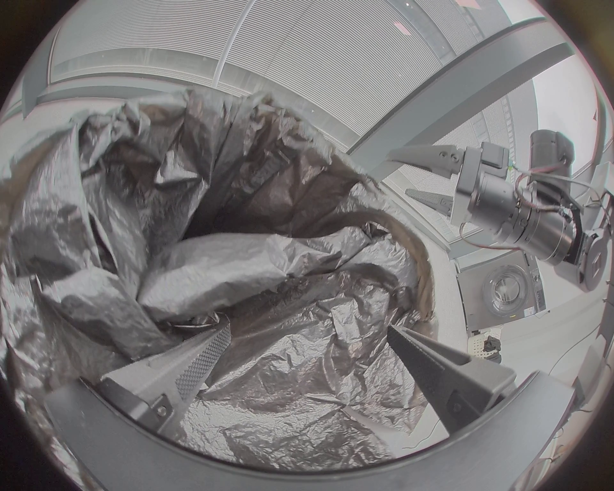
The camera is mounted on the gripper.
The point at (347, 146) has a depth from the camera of 56.2 cm.
